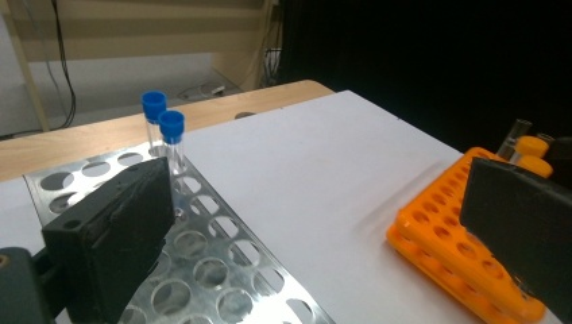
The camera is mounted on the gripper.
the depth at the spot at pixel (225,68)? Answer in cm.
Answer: 213.5 cm.
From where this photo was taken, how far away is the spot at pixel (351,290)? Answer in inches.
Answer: 10.1 in.
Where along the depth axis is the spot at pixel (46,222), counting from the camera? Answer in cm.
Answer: 17.0 cm.
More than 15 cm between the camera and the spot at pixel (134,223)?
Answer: No.
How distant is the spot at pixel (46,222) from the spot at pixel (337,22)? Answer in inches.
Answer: 56.0 in.
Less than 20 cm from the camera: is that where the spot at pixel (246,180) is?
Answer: No.
